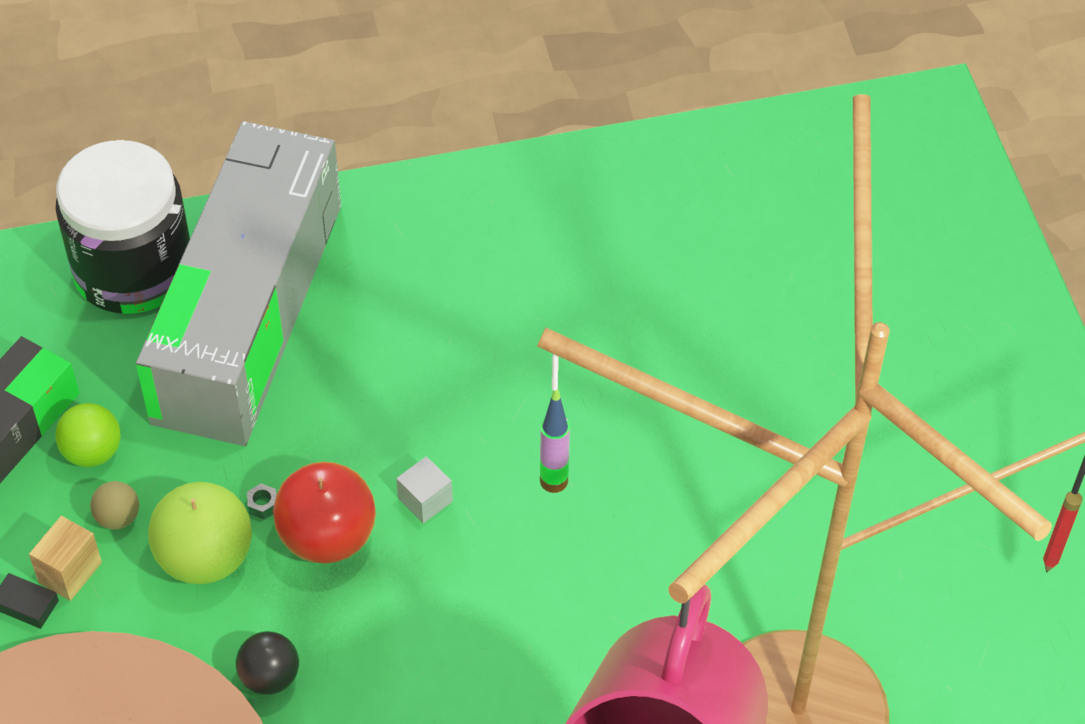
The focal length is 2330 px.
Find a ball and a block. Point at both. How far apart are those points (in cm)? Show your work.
Ball: at (114, 505), depth ~ 151.7 cm
Block: at (425, 489), depth ~ 153.0 cm
Gap in the image plane ~ 20.2 cm
Depth gap = 153.0 - 151.7 = 1.3 cm
Total distance = sqrt(gap in the image plane**2 + depth gap**2) = sqrt(20.2**2 + 1.3**2) = 20.2 cm
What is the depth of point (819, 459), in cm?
114.2
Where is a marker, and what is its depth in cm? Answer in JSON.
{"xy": [554, 447], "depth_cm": 129.2}
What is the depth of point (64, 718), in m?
1.457
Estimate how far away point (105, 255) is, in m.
1.580
